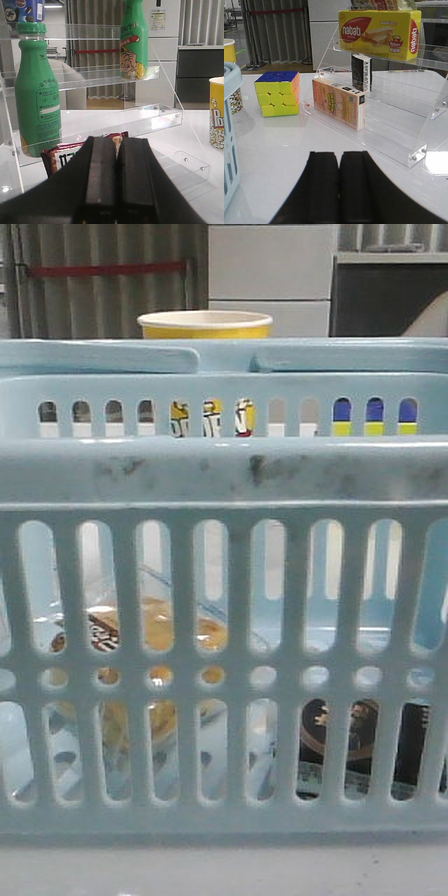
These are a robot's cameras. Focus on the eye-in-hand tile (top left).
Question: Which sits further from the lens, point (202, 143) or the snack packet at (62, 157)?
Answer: point (202, 143)

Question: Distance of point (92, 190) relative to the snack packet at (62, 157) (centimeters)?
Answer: 27.0

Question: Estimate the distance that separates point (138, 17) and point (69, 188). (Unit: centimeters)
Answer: 47.9

